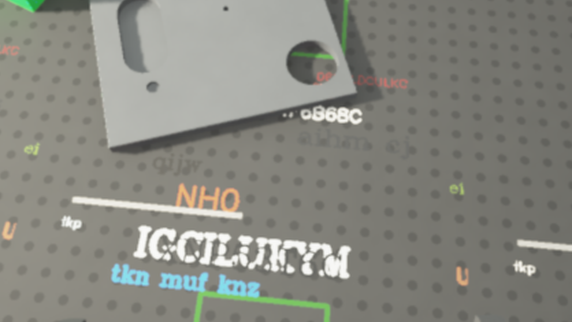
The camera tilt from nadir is 22 degrees.
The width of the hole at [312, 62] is 39 mm.
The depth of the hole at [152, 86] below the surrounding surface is 3 mm.
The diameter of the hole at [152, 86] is 10 mm.
